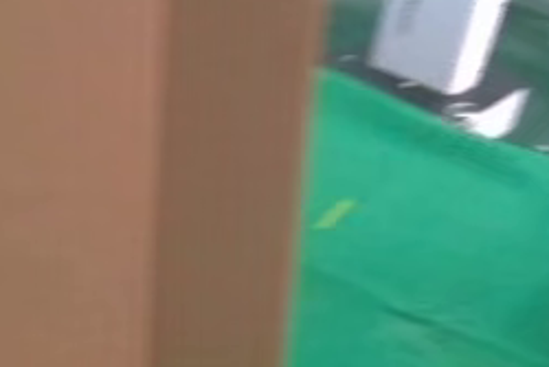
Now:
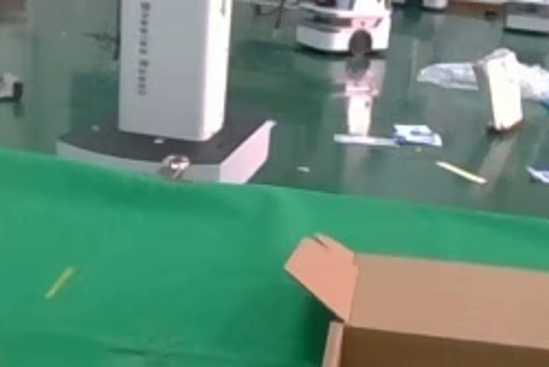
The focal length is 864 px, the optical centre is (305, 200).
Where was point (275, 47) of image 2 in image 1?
[534, 15]
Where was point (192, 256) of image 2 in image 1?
[479, 222]
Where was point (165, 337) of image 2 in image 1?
[447, 310]
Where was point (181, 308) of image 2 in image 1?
[465, 281]
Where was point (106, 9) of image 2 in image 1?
out of view
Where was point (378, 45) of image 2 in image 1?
out of view
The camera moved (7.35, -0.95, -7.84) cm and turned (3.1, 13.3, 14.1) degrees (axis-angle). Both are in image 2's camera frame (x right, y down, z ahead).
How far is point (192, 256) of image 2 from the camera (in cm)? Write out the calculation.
Same point in image 1: (479, 222)
Lens distortion: small
Corrected for the turn = (479, 222) rotated by (-3.1, -13.3, -14.1) degrees = (284, 250)
Parallax in x = 284 - 192 = 92 px
Pixels from centre = 284 - 305 = -21 px
Depth = (focal length · move right - pixels from centre · move ahead) / parallax = (864 · 7.35 - (-21) · (-7.84)) / 92 = (6350.4 - 164.64) / 92 = 6185.76 / 92 = 67.2 cm
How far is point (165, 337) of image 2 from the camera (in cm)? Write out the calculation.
Same point in image 1: (447, 310)
Lens distortion: small
Corrected for the turn = (447, 310) rotated by (-3.1, -13.3, -14.1) degrees = (275, 342)
Parallax in x = 275 - 165 = 110 px
Pixels from centre = 275 - 305 = -30 px
Depth = (focal length · move right - pixels from centre · move ahead) / parallax = (864 · 7.35 - (-30) · (-7.84)) / 110 = (6350.4 - 235.2) / 110 = 6115.2 / 110 = 55.6 cm
